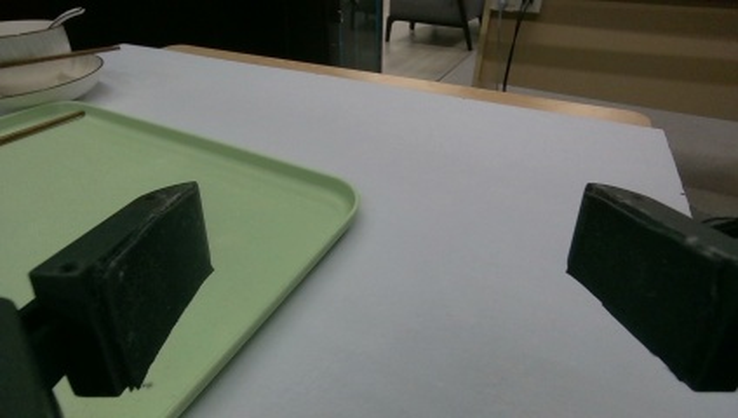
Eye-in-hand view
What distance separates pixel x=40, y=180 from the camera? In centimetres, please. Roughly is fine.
29
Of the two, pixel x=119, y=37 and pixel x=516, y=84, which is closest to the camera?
pixel x=119, y=37
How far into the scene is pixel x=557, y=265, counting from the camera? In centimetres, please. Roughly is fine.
22
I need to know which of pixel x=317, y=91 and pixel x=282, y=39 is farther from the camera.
pixel x=282, y=39
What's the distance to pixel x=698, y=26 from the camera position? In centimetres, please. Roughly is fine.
122
